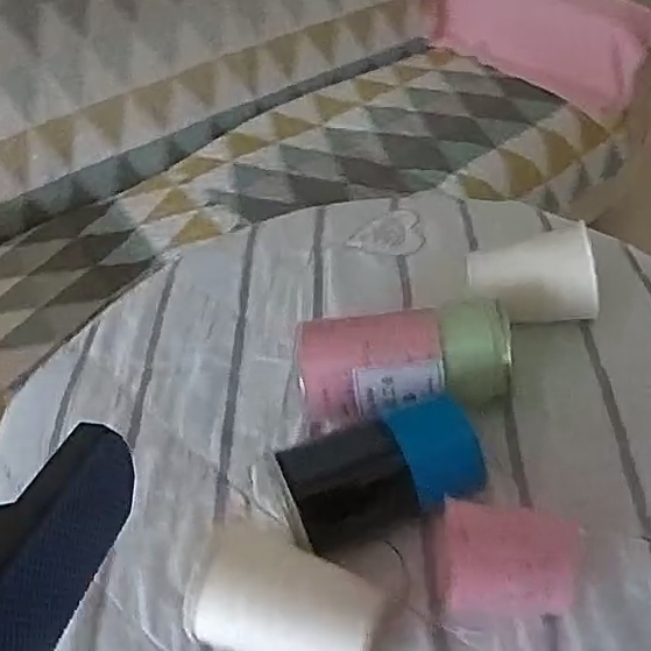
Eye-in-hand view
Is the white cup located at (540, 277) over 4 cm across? Yes
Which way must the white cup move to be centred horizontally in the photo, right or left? Left
